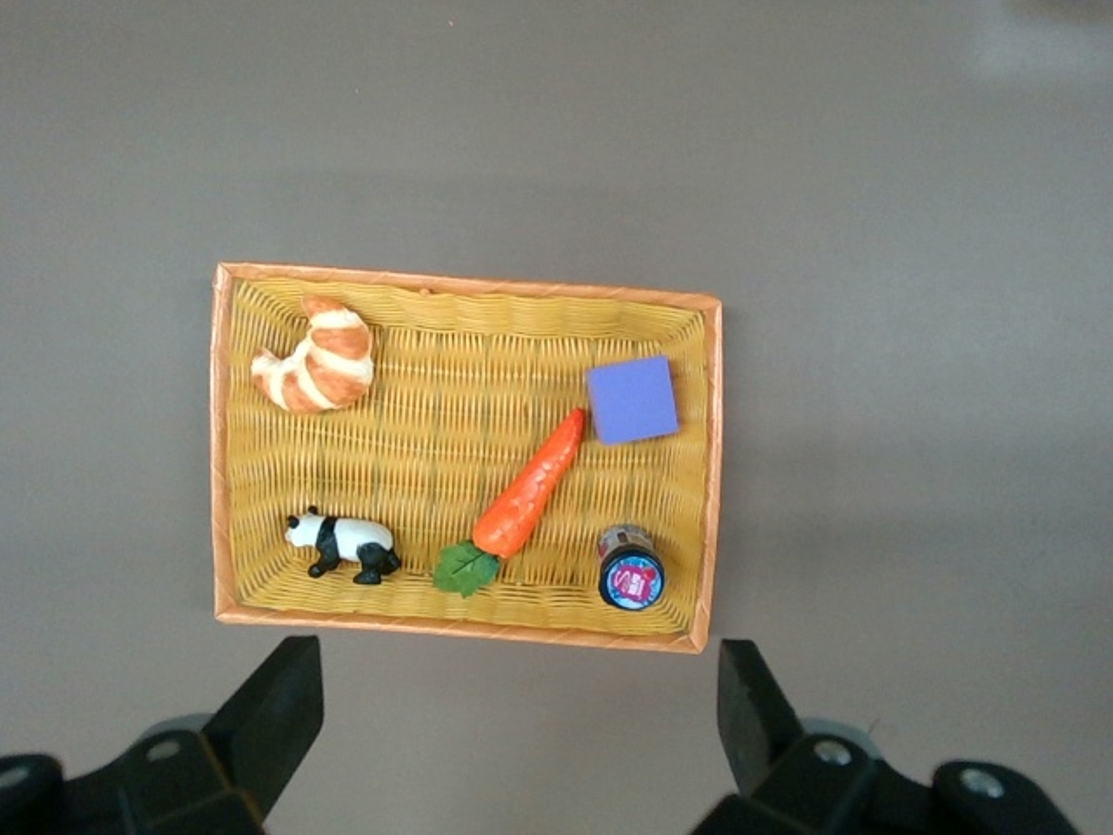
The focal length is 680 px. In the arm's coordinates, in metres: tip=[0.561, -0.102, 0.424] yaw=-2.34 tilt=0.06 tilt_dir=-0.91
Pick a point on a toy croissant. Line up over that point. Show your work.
Toy croissant: pixel (326, 373)
Going straight down, the gripper lands at: (546, 488)
Gap right in the picture ≈ -0.172 m
Gap up in the picture ≈ 0.096 m
Picture right, in the arm's axes = (cos(yaw), sin(yaw)) = (cos(-2.34), sin(-2.34)) = (-0.696, -0.718)
Picture up, in the arm's axes = (-sin(yaw), cos(yaw)) = (0.718, -0.696)
Move = gap right × picture right + gap up × picture up = -0.172 × (-0.696, -0.718) + 0.096 × (0.718, -0.696) = (0.189, 0.057) m
Target = tip + move = (0.561, -0.102) + (0.189, 0.057) = (0.750, -0.045) m
Distance to move = √(0.189² + 0.057²) = 0.197 m
Lined up to begin with (within 0.02 m)? 0.197 ≥ 0.02, so no
